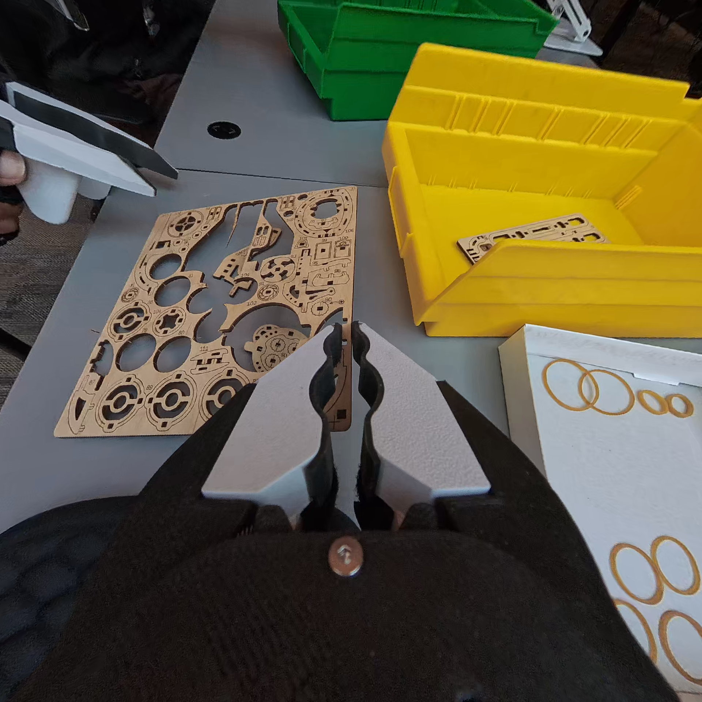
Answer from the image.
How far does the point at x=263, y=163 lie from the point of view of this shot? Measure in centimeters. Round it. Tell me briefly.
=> From where the picture was taken, the point at x=263, y=163 is about 31 centimeters away.
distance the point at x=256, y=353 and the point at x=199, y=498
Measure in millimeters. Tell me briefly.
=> The Euclidean distance from the point at x=256, y=353 to the point at x=199, y=498 measures 133 millimeters.
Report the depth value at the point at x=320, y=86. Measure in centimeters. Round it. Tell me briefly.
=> The distance between the lens and the point at x=320, y=86 is 33 centimeters.
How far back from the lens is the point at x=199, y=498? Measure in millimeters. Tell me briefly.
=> Along the camera's viewing axis, the point at x=199, y=498 is 63 millimeters out.
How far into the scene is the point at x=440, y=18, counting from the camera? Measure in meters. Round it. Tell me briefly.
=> Looking through the camera, the point at x=440, y=18 is about 0.31 meters away.
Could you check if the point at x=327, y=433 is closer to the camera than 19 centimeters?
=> Yes.
